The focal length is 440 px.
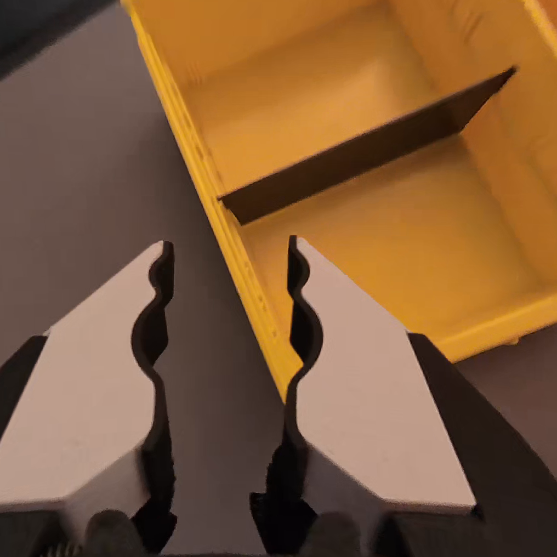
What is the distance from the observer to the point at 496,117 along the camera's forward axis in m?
0.316

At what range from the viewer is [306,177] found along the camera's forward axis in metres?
0.312

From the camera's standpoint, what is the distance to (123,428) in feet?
0.233

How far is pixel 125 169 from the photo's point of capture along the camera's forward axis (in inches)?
14.39

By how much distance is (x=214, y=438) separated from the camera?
330mm

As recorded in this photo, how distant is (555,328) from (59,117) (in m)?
0.431

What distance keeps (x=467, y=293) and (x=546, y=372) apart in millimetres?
75

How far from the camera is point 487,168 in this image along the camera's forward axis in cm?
34.5

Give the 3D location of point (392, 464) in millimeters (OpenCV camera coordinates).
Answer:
(17, 29, 70)

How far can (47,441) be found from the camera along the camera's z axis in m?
0.068

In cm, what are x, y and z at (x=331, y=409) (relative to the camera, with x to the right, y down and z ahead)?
(0.9, 2.3, 7.8)

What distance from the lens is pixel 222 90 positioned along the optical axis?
14.64 inches

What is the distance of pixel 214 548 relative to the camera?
318 mm

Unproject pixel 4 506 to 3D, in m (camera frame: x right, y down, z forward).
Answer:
(-0.039, 0.033, 0.058)
